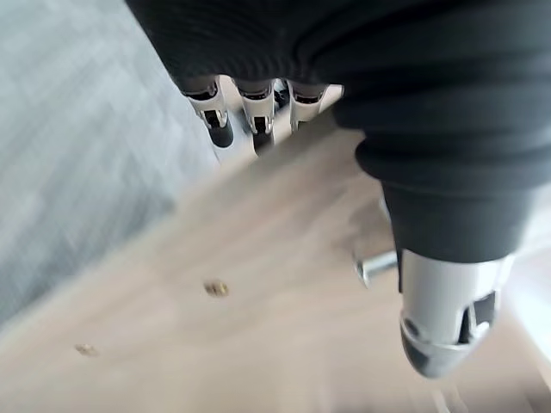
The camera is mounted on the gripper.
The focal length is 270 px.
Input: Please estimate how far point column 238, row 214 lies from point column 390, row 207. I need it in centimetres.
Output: about 6.4 cm
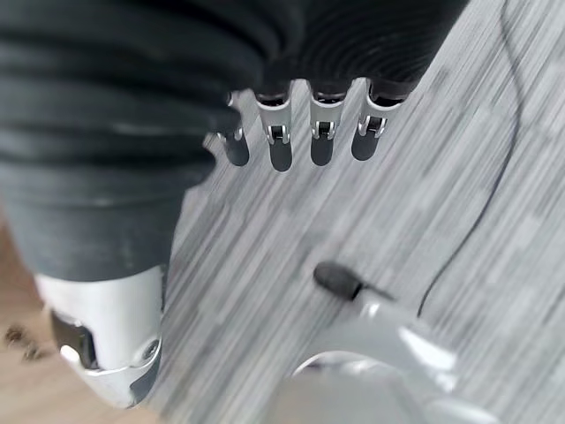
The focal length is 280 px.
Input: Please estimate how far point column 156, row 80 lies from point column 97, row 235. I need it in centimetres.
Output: about 2.9 cm
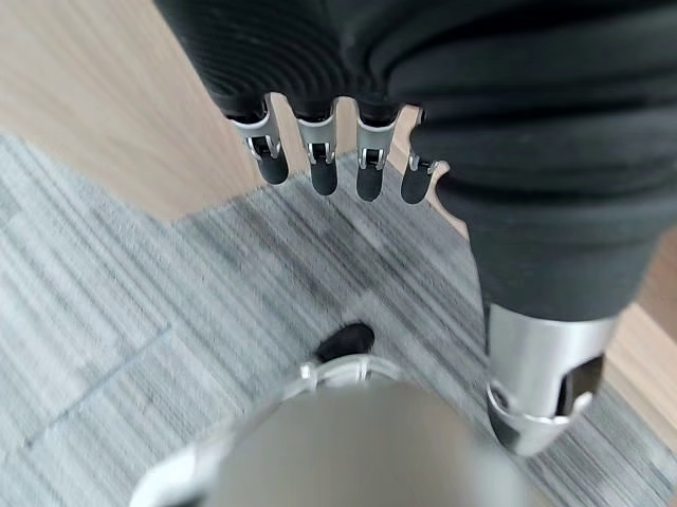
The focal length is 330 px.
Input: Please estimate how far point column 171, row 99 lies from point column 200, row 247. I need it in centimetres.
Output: about 31.1 cm
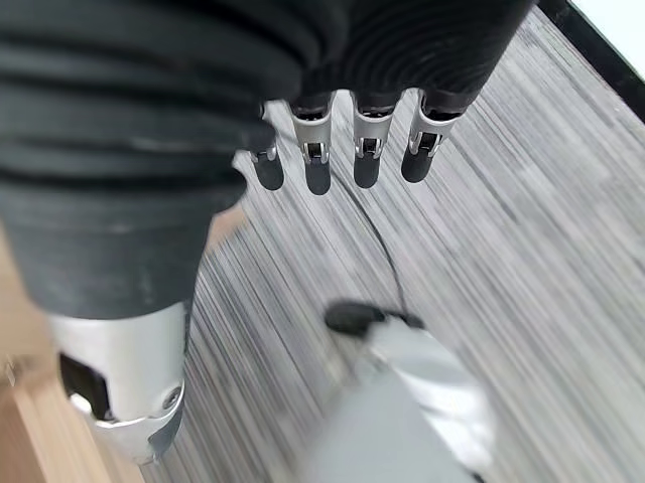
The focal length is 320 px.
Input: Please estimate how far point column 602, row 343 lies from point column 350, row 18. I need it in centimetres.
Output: about 73.2 cm
